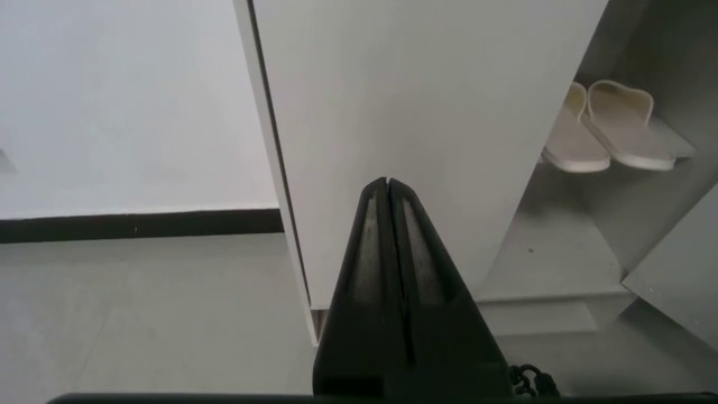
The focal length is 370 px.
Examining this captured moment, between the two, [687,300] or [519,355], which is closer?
[687,300]

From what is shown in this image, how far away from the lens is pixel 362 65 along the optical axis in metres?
0.31

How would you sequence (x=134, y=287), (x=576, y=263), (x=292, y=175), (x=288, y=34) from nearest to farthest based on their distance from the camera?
1. (x=288, y=34)
2. (x=292, y=175)
3. (x=576, y=263)
4. (x=134, y=287)

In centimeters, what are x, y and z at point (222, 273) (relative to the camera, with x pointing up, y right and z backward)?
(-14.9, -29.9, -81.9)

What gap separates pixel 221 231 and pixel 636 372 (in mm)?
896

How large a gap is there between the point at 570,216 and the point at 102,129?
0.91 m

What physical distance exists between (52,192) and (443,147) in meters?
0.84

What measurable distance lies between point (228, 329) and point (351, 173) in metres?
0.51

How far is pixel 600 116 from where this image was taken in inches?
20.35

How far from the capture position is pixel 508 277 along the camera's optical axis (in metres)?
0.64

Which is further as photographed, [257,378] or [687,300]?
[257,378]

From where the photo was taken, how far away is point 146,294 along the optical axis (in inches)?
30.90

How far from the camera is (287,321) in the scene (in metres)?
0.75

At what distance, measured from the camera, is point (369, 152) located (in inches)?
14.59

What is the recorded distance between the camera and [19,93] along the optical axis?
2.069 ft

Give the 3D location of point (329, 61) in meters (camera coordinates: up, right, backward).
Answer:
(0.118, -0.023, -0.301)

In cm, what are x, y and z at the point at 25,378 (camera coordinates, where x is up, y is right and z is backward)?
(-31.7, -60.8, -67.6)

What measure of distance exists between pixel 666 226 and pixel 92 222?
110.4 cm

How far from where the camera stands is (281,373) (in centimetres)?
67.9

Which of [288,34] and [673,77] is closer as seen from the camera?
[288,34]

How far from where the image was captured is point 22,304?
77.4 centimetres

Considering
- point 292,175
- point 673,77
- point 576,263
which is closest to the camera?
point 292,175

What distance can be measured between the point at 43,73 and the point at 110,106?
0.10 m
